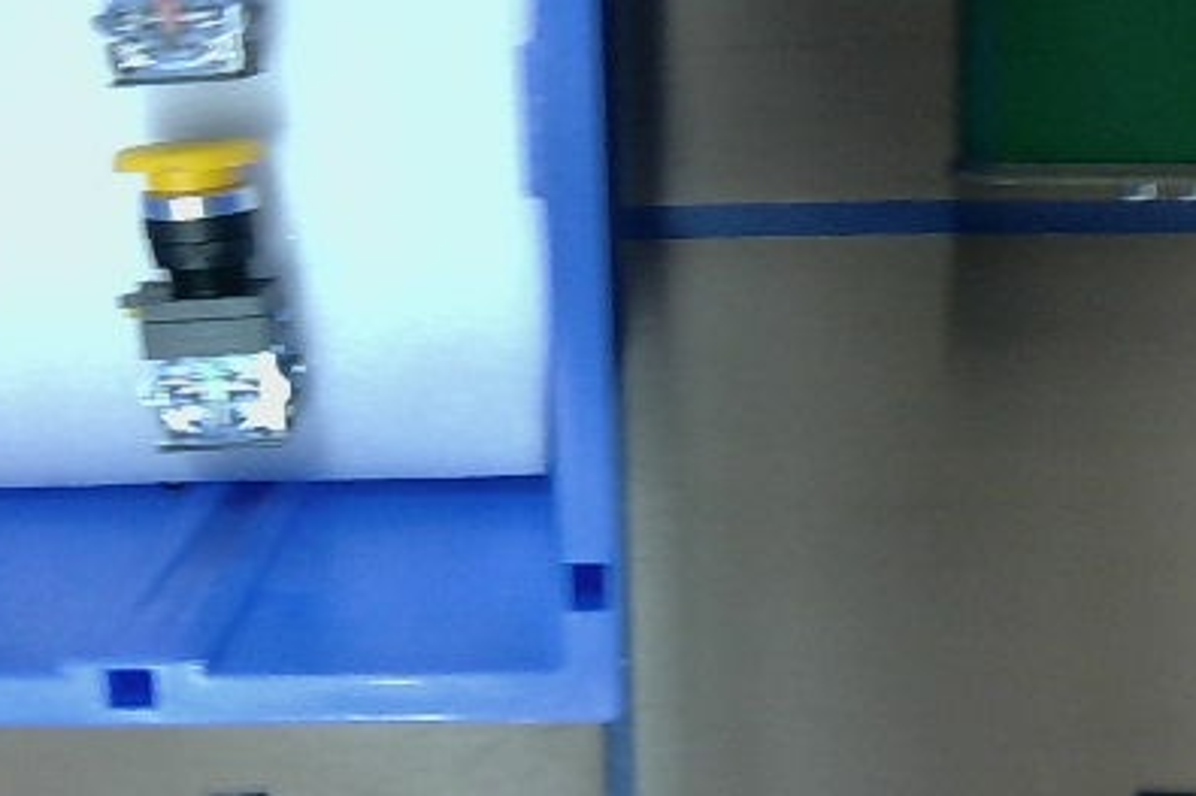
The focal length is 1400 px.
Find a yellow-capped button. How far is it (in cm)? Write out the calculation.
Pixel: (183, 167)
Edge pixels: (116, 166), (246, 166)
Apparent size = 246 - 116 = 130 px
Physical size ≈ 3.2 cm
Depth = focal length · physical size / apparent size = 1400 · 3.2 / 130 = 34.5 cm
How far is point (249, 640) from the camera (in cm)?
30.8
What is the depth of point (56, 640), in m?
0.31
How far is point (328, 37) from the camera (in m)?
0.37
